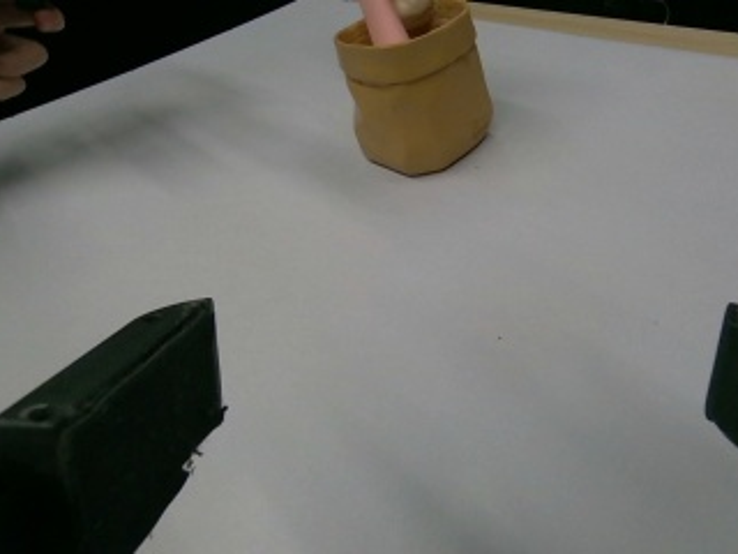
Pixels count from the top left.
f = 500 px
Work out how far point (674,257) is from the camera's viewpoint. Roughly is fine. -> Roughly 21 centimetres.
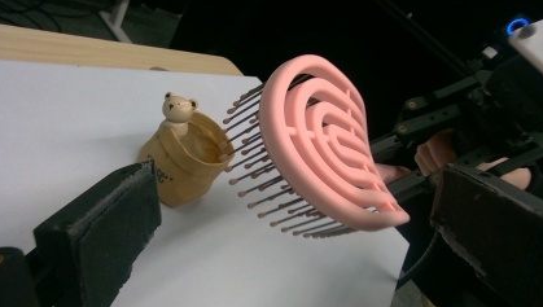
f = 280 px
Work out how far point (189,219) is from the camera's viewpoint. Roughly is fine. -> Roughly 30 centimetres.
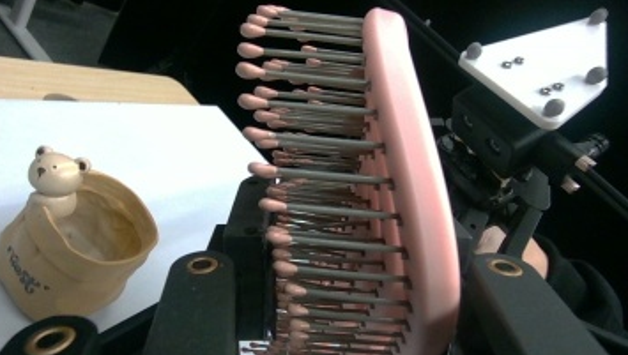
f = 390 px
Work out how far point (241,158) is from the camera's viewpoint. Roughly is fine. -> Roughly 58 centimetres.
